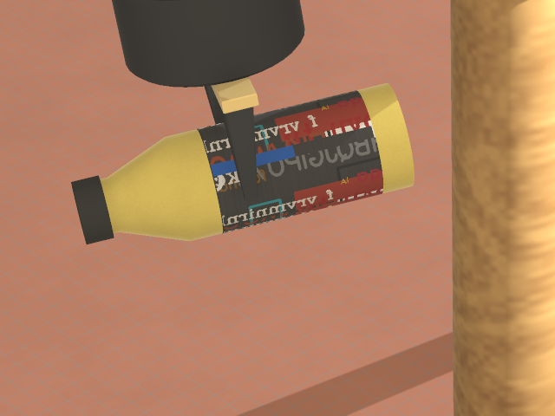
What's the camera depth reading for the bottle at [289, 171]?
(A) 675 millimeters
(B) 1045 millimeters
B
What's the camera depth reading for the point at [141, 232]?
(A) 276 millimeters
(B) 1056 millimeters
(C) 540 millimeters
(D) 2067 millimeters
B
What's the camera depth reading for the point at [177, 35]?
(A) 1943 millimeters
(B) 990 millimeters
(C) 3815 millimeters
B
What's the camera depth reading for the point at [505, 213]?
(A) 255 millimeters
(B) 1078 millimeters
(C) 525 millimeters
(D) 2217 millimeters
C
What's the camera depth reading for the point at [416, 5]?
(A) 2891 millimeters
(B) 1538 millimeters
B
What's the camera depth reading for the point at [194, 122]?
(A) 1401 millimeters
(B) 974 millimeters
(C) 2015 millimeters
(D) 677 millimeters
A
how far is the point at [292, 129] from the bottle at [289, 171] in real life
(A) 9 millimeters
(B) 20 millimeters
B
